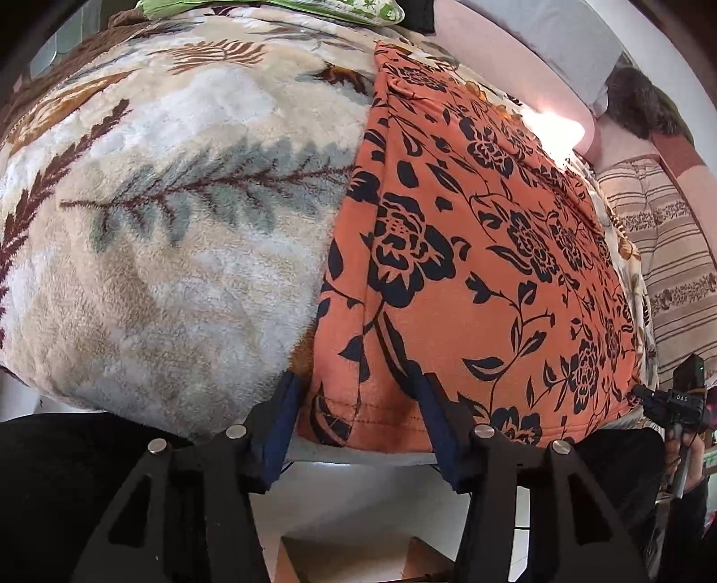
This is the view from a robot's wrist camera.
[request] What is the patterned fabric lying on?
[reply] A bed or sofa with a plush blanket
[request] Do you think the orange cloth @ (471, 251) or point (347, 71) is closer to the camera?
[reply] the orange cloth @ (471, 251)
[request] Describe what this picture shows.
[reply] A gripper's two dark fingers are at the edge of an orange cloth with black flowers, which lies on a cream blanket with a leaf pattern, and another gripper is at the right.
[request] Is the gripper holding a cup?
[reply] No, there is no cup in the gripper.
